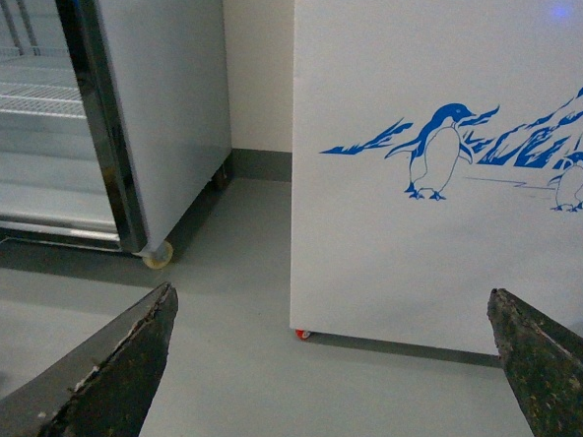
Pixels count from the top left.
- point (x=172, y=262) z-depth (centimetres): 98.4
- lens-to-point (x=416, y=126) distance (centimetres): 43.6
- point (x=233, y=43) distance from viewpoint (centimetres): 111.5
- point (x=380, y=148) z distance from camera (centimetres): 45.7
- depth at point (x=97, y=368) (centimetres): 6.9
- point-to-point distance point (x=347, y=162)–point (x=97, y=368) (centimetres): 42.9
- point (x=347, y=162) rearward offset from point (x=92, y=385) (centimetres): 40.9
- 3D dist point (x=172, y=262) to point (x=380, y=148) (centimetres): 68.8
